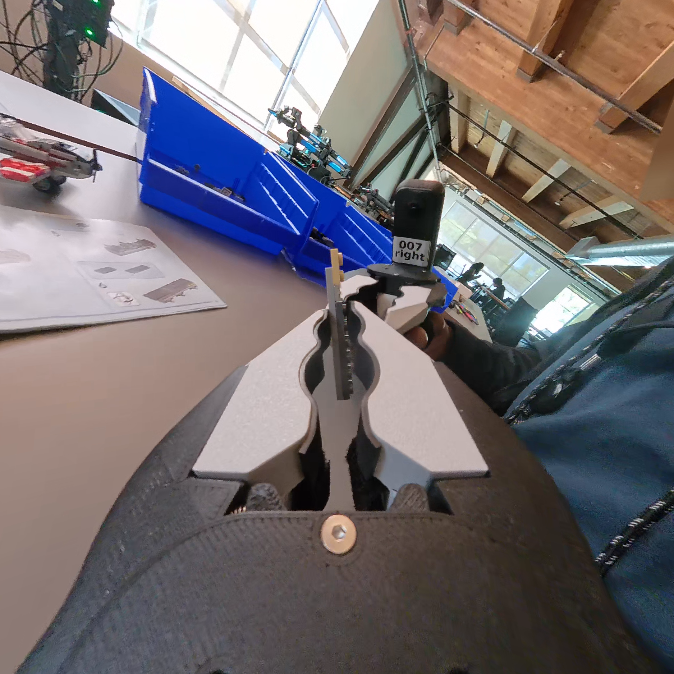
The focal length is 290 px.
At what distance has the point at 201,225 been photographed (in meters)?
0.381

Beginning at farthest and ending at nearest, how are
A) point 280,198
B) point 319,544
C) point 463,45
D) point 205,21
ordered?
point 463,45 > point 205,21 > point 280,198 > point 319,544

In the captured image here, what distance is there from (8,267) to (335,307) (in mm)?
204

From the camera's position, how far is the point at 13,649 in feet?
0.278

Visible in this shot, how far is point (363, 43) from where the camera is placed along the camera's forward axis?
12.089ft

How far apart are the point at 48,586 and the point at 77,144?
1.517 ft

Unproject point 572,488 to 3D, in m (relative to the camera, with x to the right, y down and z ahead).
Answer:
(0.179, 0.115, 0.220)

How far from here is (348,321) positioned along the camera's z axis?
134 millimetres

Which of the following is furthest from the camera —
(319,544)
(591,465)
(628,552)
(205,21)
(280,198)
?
(205,21)

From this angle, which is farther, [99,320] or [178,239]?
[178,239]

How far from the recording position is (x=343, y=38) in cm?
342.4

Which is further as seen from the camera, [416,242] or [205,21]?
[205,21]

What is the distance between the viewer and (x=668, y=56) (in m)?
2.473

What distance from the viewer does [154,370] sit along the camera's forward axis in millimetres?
182

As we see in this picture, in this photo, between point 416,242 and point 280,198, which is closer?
point 416,242

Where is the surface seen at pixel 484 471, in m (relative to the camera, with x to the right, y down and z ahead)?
(0.033, 0.030, 0.064)

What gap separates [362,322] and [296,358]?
0.033 metres

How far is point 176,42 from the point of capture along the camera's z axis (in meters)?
2.280

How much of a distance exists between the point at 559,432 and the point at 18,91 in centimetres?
73.3

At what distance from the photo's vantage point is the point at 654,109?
3.182 m

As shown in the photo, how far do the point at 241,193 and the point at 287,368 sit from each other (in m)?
0.634

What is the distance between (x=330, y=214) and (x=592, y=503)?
27.58 inches

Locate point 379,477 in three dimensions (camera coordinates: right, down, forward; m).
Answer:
(0.011, 0.035, 0.073)
